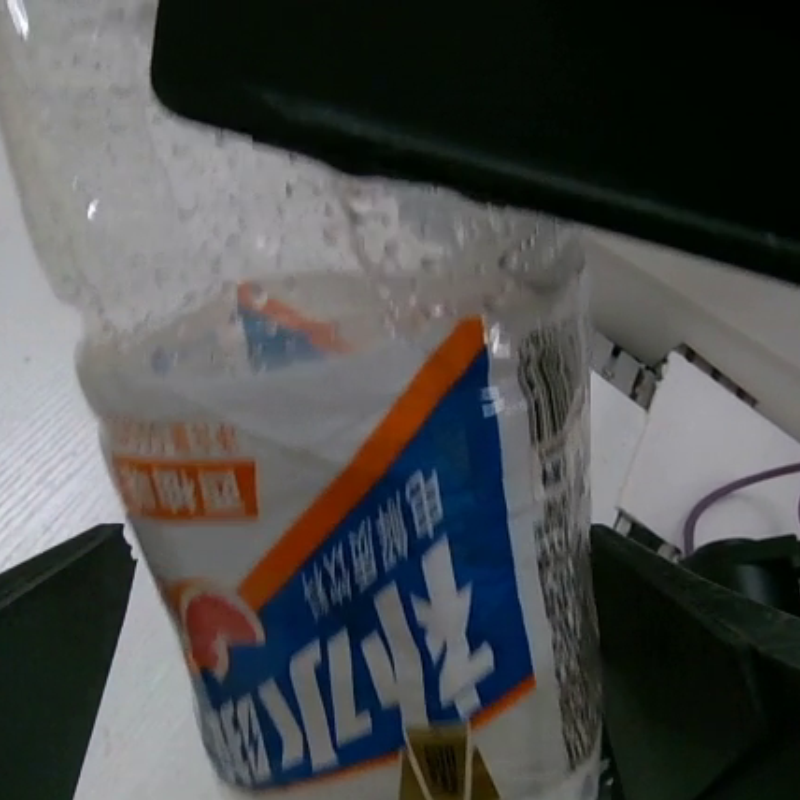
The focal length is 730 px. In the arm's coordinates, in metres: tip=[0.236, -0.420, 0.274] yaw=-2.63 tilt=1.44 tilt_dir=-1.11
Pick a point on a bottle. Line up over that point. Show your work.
Bottle: pixel (331, 365)
Where the gripper would land: (348, 538)
Offset right in the image ~ -0.025 m
Offset up in the image ~ -0.010 m, after correcting for the viewing angle (in raw pixels, the point is above the landing spot)
Image right, in the arm's axes = (cos(yaw), sin(yaw)) = (cos(-2.63), sin(-2.63)) = (-0.872, -0.490)
Image up, in the arm's axes = (-sin(yaw), cos(yaw)) = (0.490, -0.872)
Move = offset right * image right + offset up * image up = -0.025 * (-0.872, -0.490) + (-0.010) * (0.490, -0.872) = (0.017, 0.021) m
Target = tip + move = (0.236, -0.420) + (0.017, 0.021) = (0.253, -0.399) m
Distance to move = sqrt(0.017**2 + 0.021**2) = 0.027 m
Already lined up (within 0.02 m)? 0.027 >= 0.02, so no
